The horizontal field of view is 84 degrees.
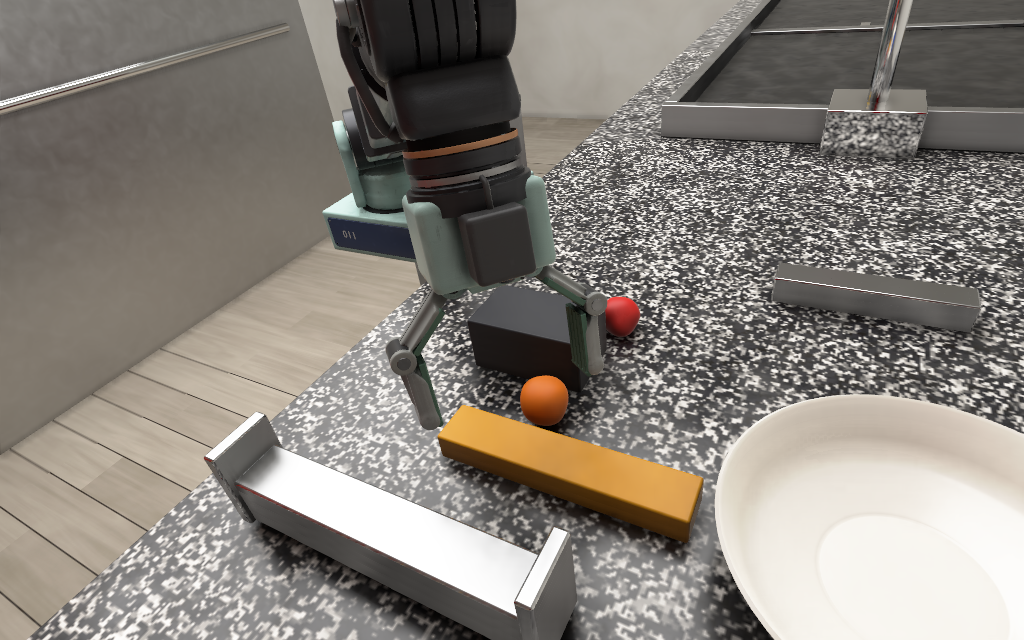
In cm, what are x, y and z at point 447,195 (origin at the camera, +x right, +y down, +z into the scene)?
(-3.2, -6.2, 28.5)

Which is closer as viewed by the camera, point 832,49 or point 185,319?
point 832,49

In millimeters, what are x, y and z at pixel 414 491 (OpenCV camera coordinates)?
(-68, 120, 400)

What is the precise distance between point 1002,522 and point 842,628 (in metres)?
0.116

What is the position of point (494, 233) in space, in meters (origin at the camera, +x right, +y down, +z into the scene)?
(-0.009, -0.042, 0.281)

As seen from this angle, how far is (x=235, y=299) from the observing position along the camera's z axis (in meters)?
2.532

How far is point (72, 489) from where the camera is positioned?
1714 mm

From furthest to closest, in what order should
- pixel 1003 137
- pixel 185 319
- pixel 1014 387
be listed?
pixel 185 319 > pixel 1003 137 > pixel 1014 387

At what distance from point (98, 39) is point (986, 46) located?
2435mm

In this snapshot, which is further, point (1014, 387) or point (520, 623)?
point (1014, 387)

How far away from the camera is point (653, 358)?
0.483 metres

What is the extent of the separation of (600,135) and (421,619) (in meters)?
0.813

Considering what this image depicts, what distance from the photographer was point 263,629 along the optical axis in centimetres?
33.3

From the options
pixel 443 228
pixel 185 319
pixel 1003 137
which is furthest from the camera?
pixel 185 319

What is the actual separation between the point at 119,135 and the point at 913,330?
2.391 m

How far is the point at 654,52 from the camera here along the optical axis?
3.557 metres

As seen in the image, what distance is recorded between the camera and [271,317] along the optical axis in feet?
7.782

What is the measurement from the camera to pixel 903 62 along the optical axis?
1.024 m

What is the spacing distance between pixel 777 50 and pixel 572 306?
1.129m

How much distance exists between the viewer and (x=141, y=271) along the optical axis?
2162mm

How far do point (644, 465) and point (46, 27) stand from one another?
2305 mm

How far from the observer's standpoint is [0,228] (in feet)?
5.800
